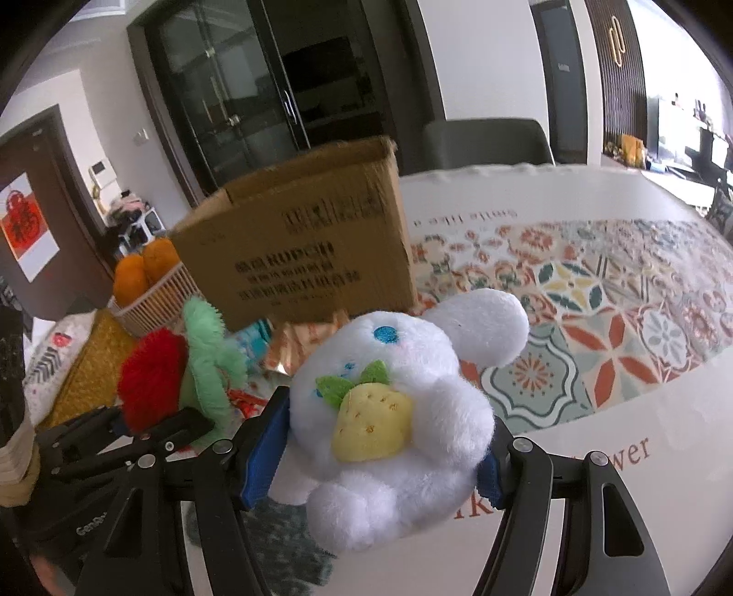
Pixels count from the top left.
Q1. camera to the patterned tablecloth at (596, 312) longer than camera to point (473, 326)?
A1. Yes

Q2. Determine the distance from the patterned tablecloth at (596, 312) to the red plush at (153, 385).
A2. Roughly 36.9 cm

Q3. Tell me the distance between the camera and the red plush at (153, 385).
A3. Roughly 11.3 cm

